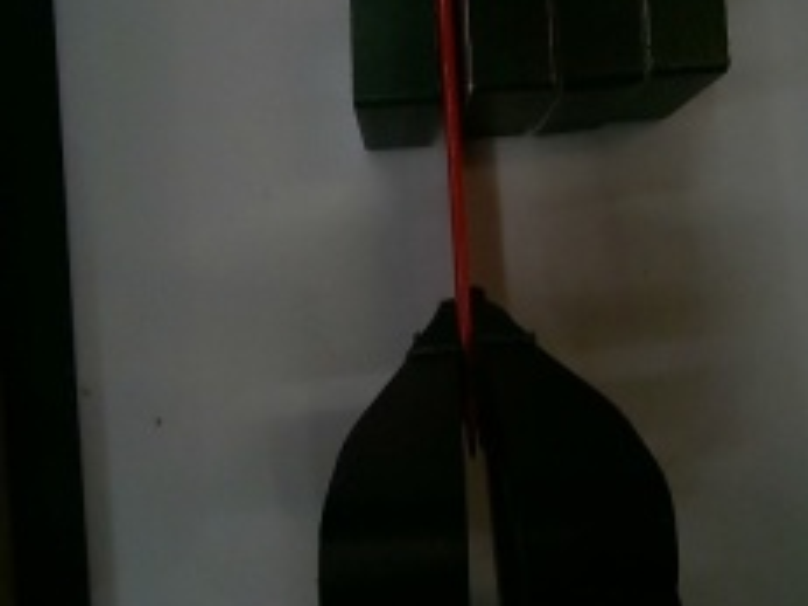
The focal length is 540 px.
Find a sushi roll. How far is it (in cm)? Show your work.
Location: (540, 15)
Endpoints: (464, 17), (548, 13)
Size in the image = √((548 − 464)² + (17 − 13)²) = 84 px
True size ≈ 1.8 cm
Depth = focal length × true size / size in the image = 540 × 1.8 / 84 = 11.6 cm
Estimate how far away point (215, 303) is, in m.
0.143
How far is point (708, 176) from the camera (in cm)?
14.9
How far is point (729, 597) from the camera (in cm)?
14.9
